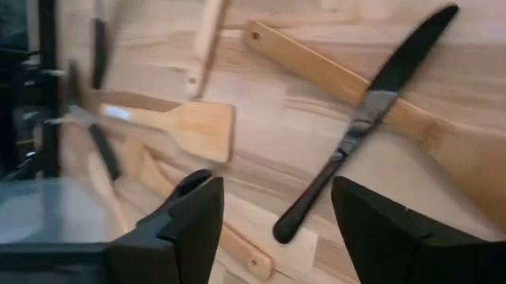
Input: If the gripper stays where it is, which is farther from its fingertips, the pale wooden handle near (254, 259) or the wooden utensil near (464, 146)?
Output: pale wooden handle
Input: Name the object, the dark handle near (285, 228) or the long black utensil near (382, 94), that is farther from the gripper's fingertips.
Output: dark handle
